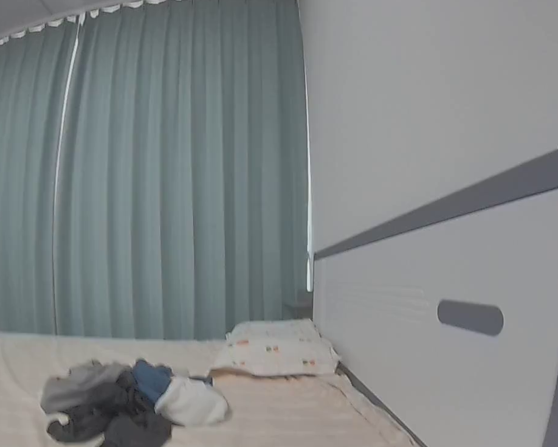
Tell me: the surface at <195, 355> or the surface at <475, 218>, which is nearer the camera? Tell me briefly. The surface at <475, 218> is in front.
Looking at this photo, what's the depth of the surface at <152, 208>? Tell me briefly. It's about 1.94 metres away.
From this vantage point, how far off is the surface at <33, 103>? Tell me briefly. I'd say 2.00 metres.
